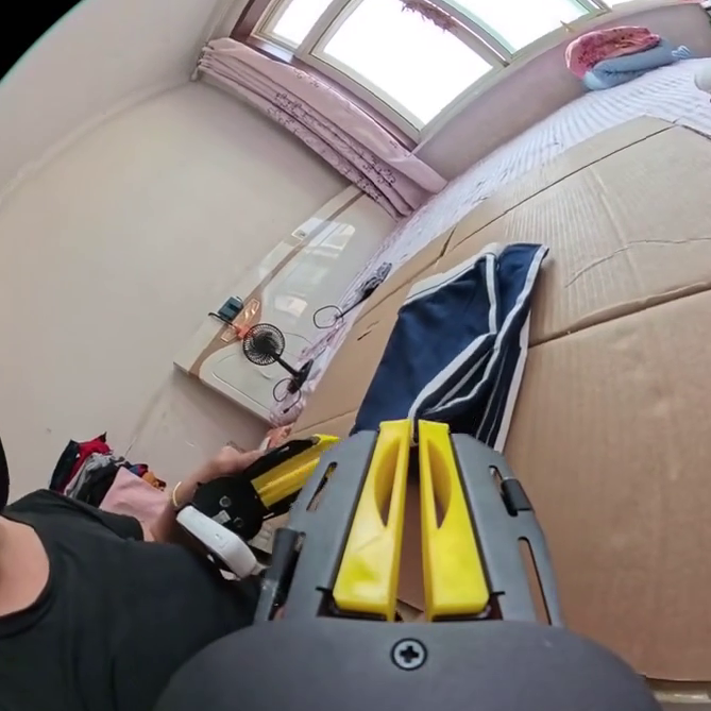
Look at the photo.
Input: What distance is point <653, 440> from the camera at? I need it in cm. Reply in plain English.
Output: In camera coordinates, point <653, 440> has a depth of 15.5 centimetres.
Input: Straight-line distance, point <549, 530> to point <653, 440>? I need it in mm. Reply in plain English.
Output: The estimated distance from point <653, 440> to point <549, 530> is 121 millimetres.
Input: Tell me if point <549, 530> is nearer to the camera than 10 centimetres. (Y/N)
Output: N
